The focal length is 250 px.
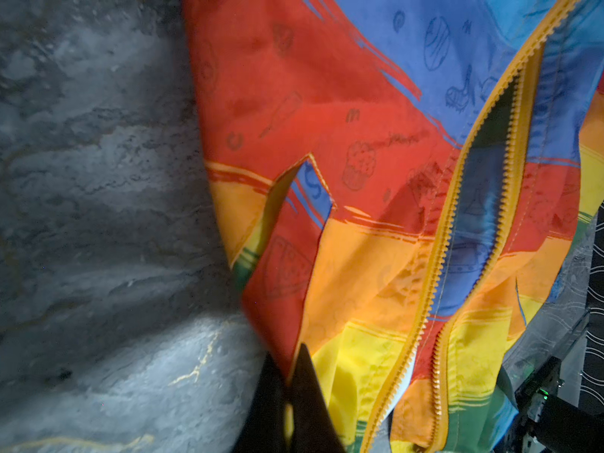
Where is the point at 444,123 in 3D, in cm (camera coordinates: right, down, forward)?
(7.0, -4.8, 12.5)

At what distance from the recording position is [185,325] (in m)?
0.111

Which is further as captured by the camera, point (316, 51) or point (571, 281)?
point (571, 281)

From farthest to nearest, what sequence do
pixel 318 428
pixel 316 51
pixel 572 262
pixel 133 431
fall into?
pixel 572 262, pixel 133 431, pixel 316 51, pixel 318 428

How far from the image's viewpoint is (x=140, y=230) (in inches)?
3.75

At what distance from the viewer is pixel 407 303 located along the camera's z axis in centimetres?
13.9

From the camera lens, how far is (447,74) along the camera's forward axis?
0.114 meters

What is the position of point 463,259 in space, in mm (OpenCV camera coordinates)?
(93, 17, 152)

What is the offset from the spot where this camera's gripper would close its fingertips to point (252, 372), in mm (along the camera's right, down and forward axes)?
(-21, 23, 37)

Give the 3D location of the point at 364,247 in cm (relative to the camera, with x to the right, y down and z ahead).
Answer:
(2.9, 0.9, 11.9)

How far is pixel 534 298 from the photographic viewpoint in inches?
8.44

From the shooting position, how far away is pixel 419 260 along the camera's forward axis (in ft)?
0.450

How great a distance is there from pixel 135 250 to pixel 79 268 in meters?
0.018

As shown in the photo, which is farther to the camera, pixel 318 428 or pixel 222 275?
pixel 222 275

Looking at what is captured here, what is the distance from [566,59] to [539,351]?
42.6 cm

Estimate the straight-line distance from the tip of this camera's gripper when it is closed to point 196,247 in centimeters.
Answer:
5.7

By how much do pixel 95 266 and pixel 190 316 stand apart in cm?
4.1

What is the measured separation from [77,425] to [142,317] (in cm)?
4.2

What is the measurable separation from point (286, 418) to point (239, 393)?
0.075m

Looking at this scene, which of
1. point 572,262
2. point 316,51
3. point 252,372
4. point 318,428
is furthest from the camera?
point 572,262

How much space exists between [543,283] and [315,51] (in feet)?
0.800

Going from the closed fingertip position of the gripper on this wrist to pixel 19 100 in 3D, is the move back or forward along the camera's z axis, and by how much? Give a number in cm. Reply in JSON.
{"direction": "back", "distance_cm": 2.4}

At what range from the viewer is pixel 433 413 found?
195 mm

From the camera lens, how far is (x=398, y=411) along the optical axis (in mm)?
194

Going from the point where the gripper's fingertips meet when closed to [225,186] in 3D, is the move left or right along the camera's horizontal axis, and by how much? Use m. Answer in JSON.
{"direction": "left", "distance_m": 0.022}

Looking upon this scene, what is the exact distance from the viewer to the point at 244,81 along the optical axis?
8.3 cm

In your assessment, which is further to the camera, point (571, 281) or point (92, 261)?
point (571, 281)
